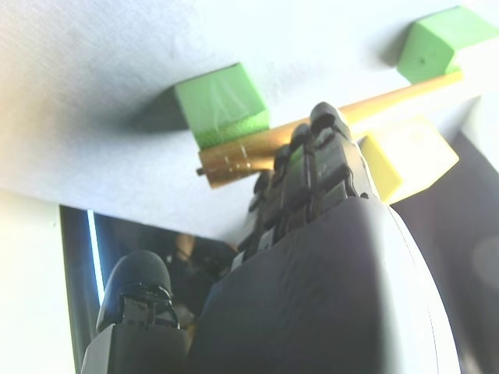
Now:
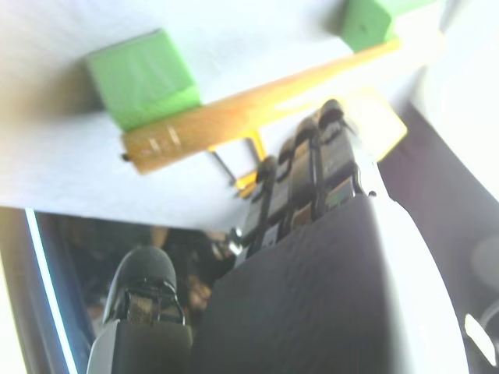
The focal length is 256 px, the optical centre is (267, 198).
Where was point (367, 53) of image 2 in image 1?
[427, 84]
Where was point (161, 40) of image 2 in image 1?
[239, 72]
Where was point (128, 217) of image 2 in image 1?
[179, 226]
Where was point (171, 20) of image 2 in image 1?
[248, 55]
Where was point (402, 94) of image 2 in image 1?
[453, 123]
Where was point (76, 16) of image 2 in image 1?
[172, 52]
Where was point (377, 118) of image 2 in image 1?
[429, 145]
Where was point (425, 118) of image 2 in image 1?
[478, 146]
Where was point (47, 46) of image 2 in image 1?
[146, 76]
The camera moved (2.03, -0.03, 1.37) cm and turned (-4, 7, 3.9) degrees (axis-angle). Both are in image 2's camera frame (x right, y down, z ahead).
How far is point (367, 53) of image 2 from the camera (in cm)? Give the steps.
Match in image 1: (427, 84)
Lens distortion: small
With the camera's turn undone = (427, 84) rotated by (4, -7, -3.9) degrees = (383, 61)
Parallax in x = 383 - 367 = 16 px
Pixels from centre = 383 - 267 = 116 px
Depth = (focal length × move right - pixels from centre × move ahead) / parallax = (256 × 2.03 - 116 × 1.37) / 16 = (519.68 - 158.92) / 16 = 360.76 / 16 = 22.5 cm
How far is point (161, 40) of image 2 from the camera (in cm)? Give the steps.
Match in image 1: (239, 72)
Lens distortion: small
With the camera's turn undone = (239, 72) rotated by (4, -7, -3.9) degrees = (195, 49)
Parallax in x = 195 - 161 = 34 px
Pixels from centre = 195 - 267 = -72 px
Depth = (focal length × move right - pixels from centre × move ahead) / parallax = (256 × 2.03 - (-72) × 1.37) / 34 = (519.68 - (-98.64)) / 34 = 618.32 / 34 = 18.2 cm
